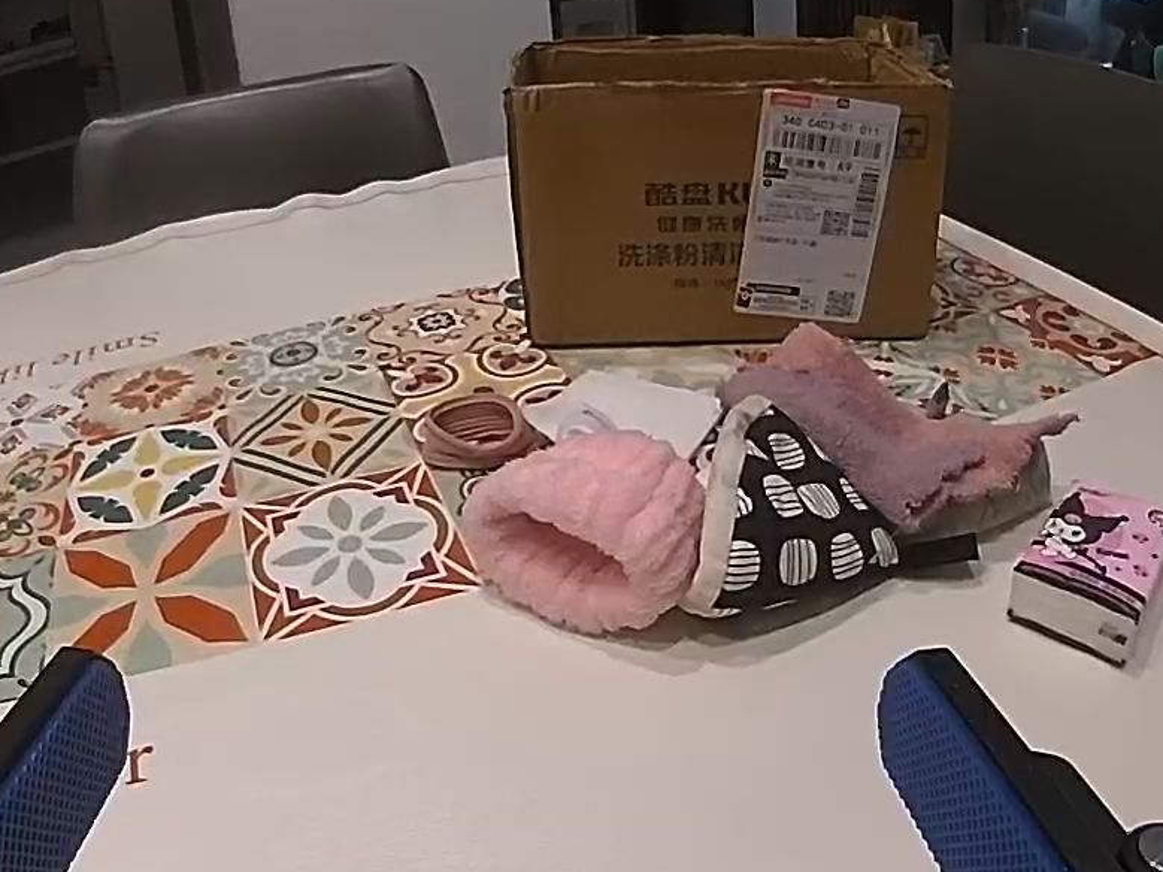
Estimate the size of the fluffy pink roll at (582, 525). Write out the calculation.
Actual size: about 6.8 cm
Edge pixels: (582, 435), (582, 630)
Apparent size = 630 - 435 = 195 px
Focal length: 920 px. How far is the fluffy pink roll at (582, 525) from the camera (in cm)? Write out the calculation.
Depth = focal length * actual size / apparent size = 920 * 6.8 / 195 = 32.1 cm
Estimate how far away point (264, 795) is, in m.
0.266
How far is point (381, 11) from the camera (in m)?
1.516
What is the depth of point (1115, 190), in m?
0.560
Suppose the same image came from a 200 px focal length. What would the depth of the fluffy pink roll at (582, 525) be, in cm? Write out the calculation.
Depth = focal length * actual size / apparent size = 200 * 6.8 / 195 = 7.0 cm
